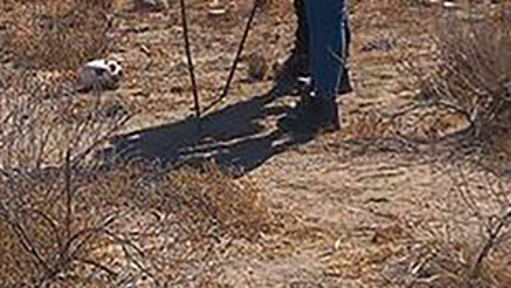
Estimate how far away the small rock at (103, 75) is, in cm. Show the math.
Opposite edges: (77, 75), (123, 75)
Actual span ≈ 24.2 cm
Span in the image = 123 - 77 = 46 px
Focal length ≈ 1630 px
Distance = focal length * actual span / span in the image = 1630 * 24.2 / 46 = 857.5 cm
